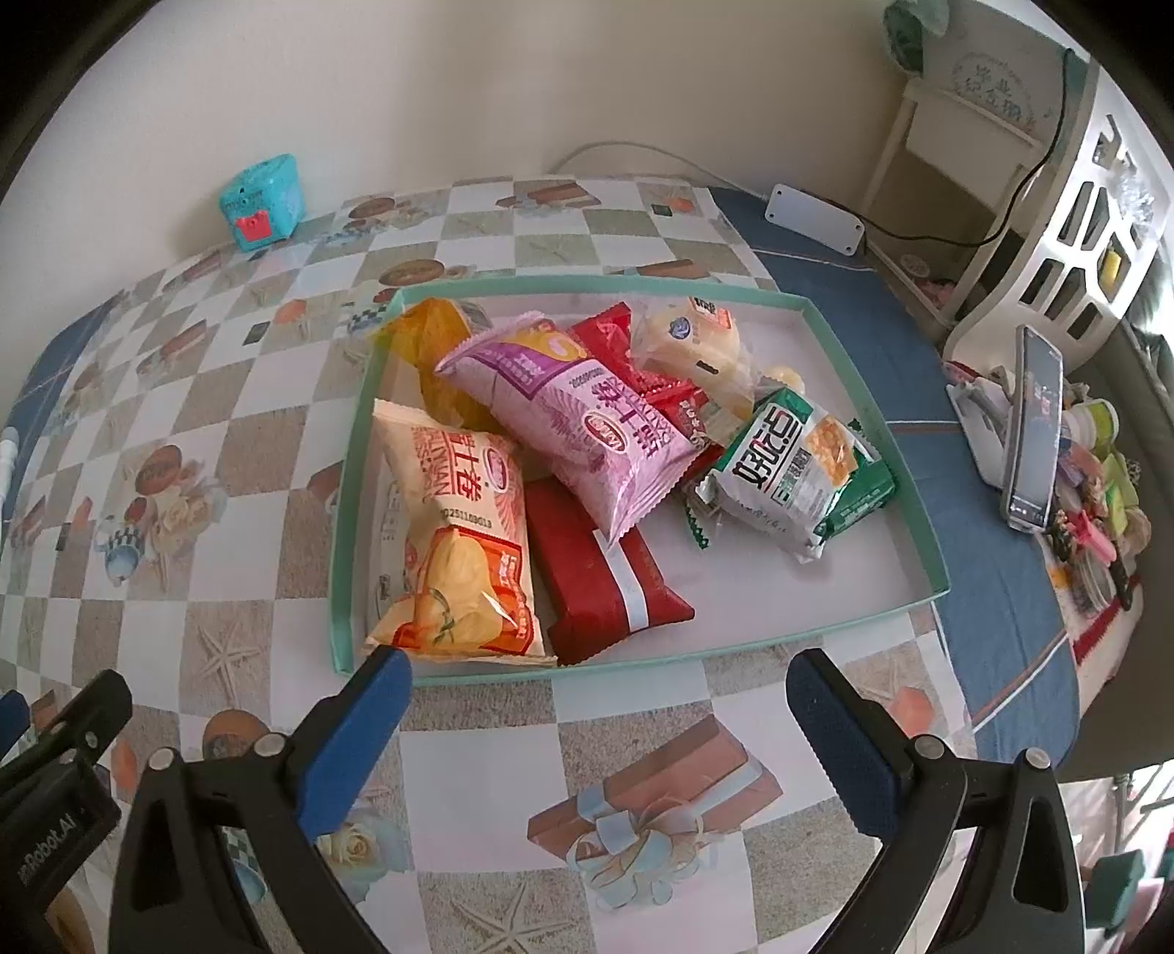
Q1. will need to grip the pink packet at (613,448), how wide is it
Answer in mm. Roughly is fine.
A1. about 42 mm

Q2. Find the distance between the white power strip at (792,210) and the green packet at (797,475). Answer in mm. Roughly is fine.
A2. about 427 mm

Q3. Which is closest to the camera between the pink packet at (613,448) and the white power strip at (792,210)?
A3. the pink packet

